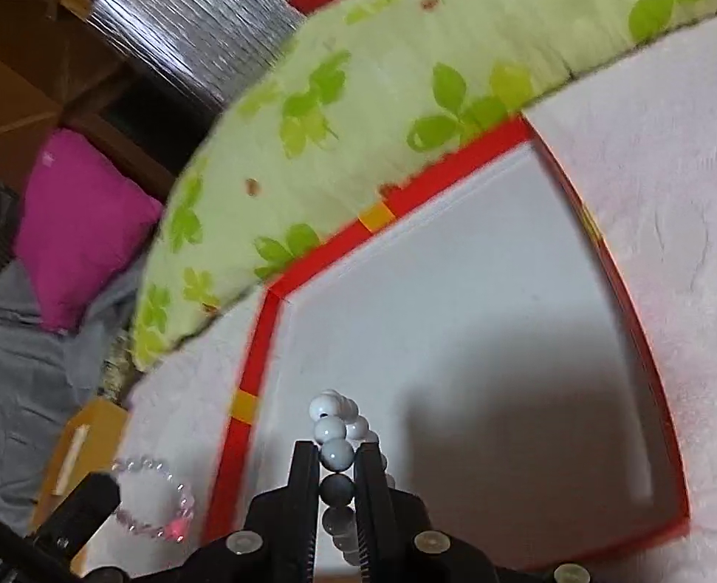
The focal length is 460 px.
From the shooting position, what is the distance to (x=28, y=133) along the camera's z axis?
842mm

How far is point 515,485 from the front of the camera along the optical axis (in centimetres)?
16.7

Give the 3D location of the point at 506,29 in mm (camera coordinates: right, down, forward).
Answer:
(119, -210, 305)

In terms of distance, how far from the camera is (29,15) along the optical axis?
785 millimetres

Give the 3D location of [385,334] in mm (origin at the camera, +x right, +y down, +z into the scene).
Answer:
(17, 27, 288)

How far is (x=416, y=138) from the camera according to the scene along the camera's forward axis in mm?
370

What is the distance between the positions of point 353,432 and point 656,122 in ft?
0.885

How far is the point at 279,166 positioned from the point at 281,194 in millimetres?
29

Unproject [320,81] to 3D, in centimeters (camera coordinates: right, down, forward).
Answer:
(-3.6, -21.4, 42.6)

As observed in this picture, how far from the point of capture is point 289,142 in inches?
16.98

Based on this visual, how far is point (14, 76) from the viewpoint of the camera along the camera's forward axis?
0.730 meters

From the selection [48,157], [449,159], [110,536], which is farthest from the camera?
[48,157]

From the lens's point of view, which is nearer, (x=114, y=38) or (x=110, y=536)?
(x=110, y=536)

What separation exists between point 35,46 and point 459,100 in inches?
42.07

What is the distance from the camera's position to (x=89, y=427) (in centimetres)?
57.0

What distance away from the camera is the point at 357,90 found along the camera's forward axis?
0.381 metres

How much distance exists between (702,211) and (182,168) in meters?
1.048

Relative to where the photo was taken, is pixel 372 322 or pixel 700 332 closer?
pixel 700 332

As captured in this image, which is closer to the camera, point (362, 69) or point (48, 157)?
point (362, 69)

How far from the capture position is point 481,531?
0.164 metres

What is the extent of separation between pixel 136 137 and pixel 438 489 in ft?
3.365

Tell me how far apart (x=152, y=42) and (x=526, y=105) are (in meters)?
0.935

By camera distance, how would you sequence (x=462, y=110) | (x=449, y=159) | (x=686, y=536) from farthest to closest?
(x=462, y=110) → (x=449, y=159) → (x=686, y=536)
